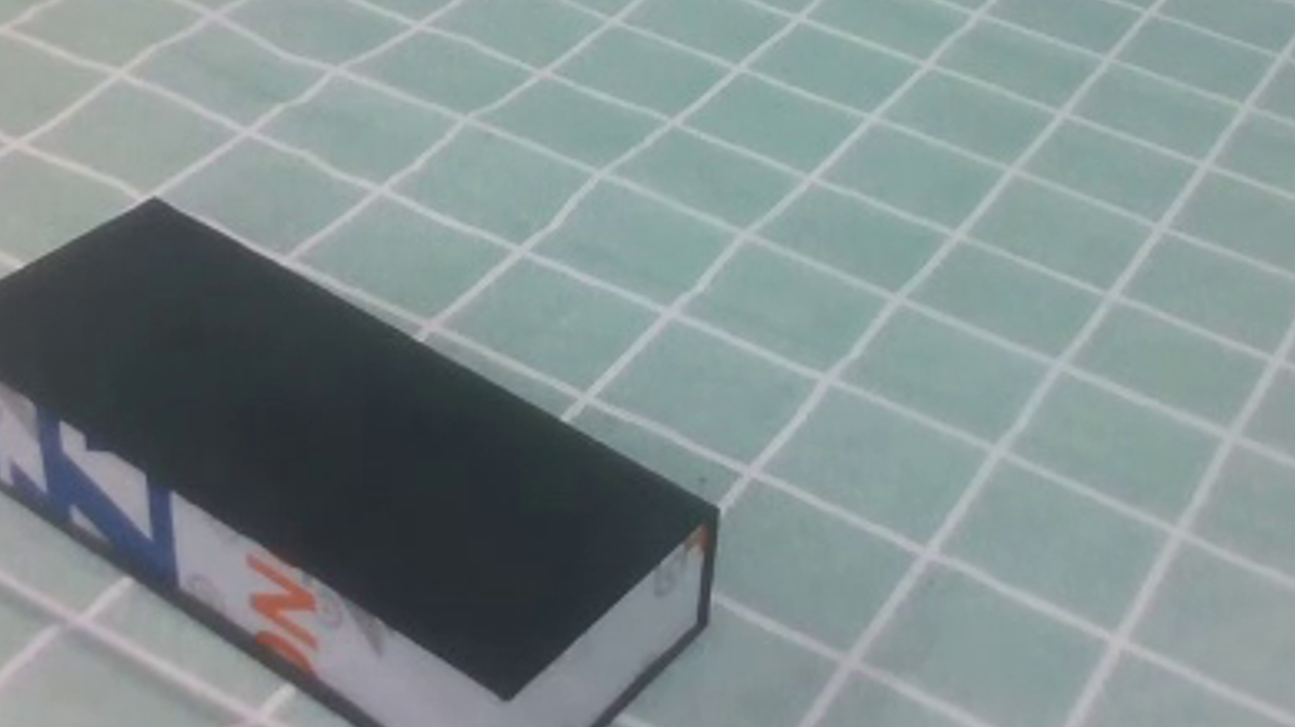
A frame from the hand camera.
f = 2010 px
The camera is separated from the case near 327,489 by 0.43 metres.
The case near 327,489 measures 0.07 metres across.
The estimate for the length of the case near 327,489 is 0.17 metres.
